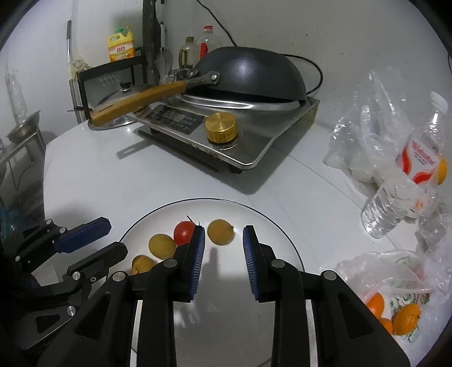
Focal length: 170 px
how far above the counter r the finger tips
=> 59 millimeters
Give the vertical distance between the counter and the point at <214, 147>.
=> 65 millimeters
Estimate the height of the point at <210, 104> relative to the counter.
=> 84 millimeters
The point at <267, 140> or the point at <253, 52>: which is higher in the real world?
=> the point at <253, 52>
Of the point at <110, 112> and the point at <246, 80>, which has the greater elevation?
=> the point at <246, 80>
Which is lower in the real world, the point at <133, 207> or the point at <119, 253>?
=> the point at <133, 207>
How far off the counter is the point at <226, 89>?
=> 103 millimeters
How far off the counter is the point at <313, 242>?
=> 0 millimeters
